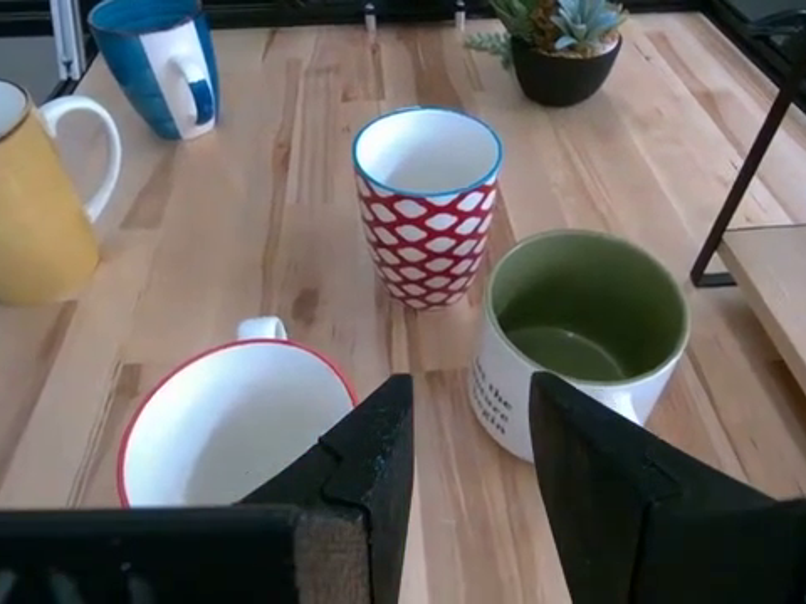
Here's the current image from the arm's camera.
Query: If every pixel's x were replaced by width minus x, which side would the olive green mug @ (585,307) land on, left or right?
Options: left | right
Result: left
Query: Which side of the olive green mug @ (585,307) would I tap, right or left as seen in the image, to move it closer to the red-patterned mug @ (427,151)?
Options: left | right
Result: right
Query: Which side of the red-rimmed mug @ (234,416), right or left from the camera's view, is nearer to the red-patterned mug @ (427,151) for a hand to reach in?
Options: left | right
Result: right
